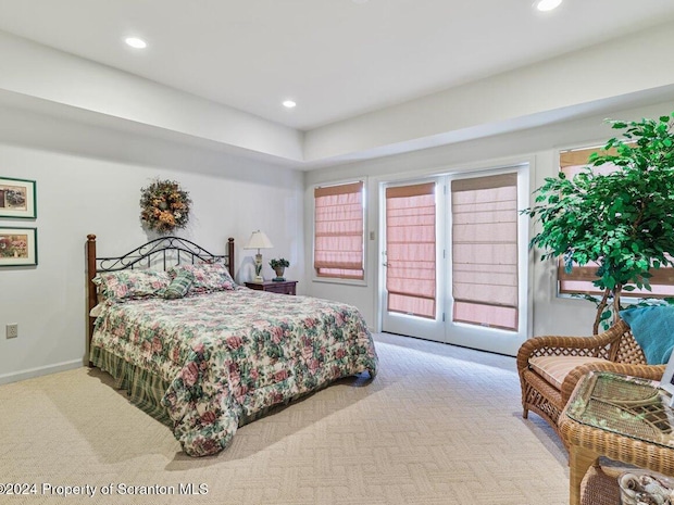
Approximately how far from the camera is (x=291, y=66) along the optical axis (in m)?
3.33

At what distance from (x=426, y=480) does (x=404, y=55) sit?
3.11 metres

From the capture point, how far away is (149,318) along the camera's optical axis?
9.21 ft

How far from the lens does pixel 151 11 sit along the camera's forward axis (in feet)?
8.37

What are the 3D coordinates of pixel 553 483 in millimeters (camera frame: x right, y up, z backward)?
(1116, -1191, -1894)

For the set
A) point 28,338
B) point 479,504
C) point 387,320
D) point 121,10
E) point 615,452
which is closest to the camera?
point 615,452

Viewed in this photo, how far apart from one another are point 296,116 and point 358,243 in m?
1.88

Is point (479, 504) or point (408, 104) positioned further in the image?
point (408, 104)

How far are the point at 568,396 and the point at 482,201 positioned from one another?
8.51 feet

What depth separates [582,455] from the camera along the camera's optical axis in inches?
55.1

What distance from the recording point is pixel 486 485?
6.18 feet

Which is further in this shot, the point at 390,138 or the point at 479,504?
the point at 390,138

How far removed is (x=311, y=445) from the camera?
2.26 meters

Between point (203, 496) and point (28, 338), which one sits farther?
point (28, 338)

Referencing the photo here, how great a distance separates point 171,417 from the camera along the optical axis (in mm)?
2205

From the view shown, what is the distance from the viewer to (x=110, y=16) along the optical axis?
261 cm

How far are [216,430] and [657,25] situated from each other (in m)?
4.07

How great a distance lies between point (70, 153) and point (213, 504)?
340 cm

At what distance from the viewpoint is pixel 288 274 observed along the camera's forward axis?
18.7ft

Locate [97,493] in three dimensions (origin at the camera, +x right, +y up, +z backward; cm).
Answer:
(-117, -118, -181)

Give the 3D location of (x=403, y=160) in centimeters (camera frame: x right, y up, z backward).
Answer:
(86, 119, -474)

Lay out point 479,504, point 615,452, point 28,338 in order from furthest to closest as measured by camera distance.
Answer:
point 28,338, point 479,504, point 615,452

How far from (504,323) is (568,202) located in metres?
1.72
